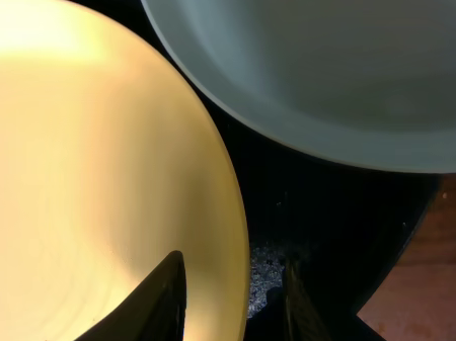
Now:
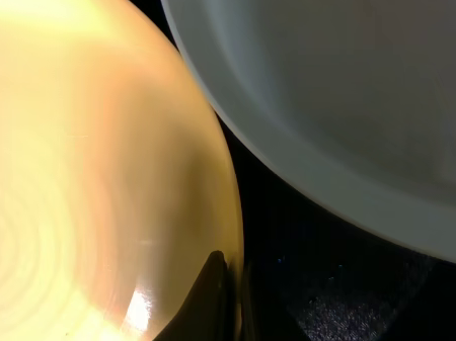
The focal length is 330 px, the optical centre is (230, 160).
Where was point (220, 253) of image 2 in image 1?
on the gripper
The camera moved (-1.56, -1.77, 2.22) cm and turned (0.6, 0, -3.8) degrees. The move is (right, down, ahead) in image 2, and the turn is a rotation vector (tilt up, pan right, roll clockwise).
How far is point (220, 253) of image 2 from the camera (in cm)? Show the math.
Match in image 1: it moves with the camera, so can't triangulate
Depth ≈ 9.0 cm
